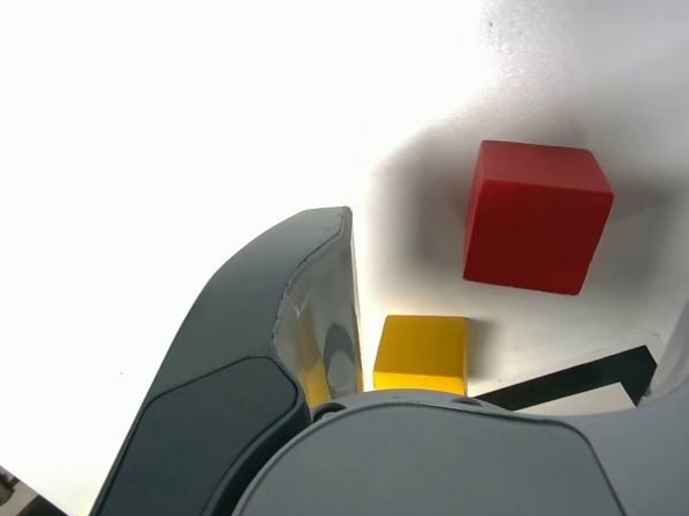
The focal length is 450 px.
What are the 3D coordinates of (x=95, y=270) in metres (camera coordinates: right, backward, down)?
(-0.148, -0.268, 0.008)

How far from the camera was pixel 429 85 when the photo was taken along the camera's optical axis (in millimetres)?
169

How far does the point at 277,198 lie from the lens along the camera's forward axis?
0.694ft

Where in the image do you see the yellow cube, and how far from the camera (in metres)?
[421,353], 0.206 metres

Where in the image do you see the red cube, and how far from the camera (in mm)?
(536, 216), 139 mm

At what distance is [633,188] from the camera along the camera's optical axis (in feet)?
0.559

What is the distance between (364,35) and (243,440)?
14.9cm

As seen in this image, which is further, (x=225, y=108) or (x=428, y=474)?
(x=225, y=108)

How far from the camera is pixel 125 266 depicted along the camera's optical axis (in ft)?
0.853

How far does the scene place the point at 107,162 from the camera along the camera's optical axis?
8.82 inches

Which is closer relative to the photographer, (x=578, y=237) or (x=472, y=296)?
(x=578, y=237)

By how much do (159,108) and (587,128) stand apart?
6.95 inches

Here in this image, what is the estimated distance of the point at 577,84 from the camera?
157 mm

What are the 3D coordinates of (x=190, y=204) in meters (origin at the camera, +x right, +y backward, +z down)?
(-0.076, -0.225, -0.027)

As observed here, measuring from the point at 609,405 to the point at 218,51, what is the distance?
0.249m

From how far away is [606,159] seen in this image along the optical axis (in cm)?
16.7

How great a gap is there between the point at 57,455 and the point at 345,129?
41.8cm

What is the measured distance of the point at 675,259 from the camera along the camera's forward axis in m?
0.181
